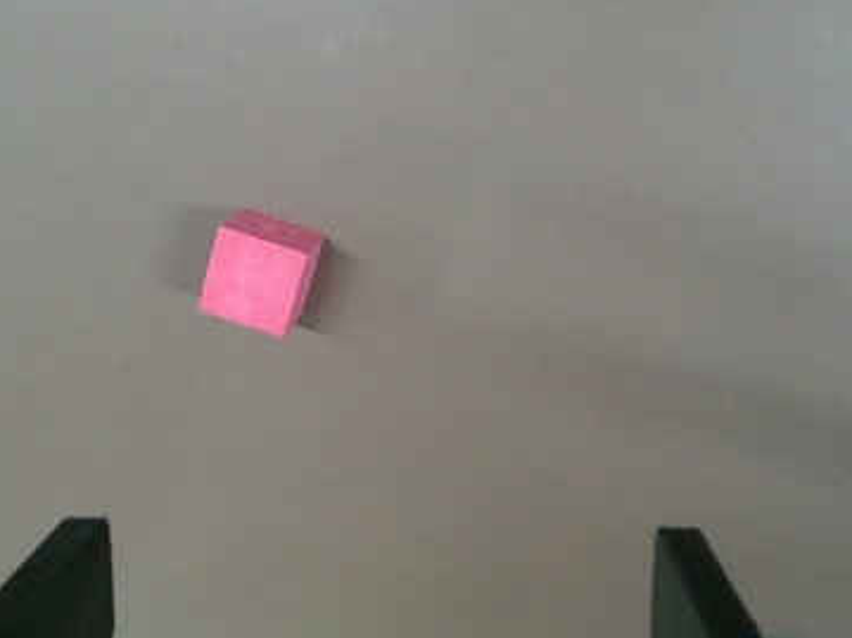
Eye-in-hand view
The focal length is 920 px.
**To point the jaws dead-on at the red-pink cube, how much should they move horizontally and vertically in the tool frame? Answer in cm. Answer in JSON. Positive means right and up.**
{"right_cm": -10.5, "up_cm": 0.5}

**how far do the fingers have to go forward to get to the red-pink cube
Answer in cm. Answer in JSON.**
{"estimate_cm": 42.6}

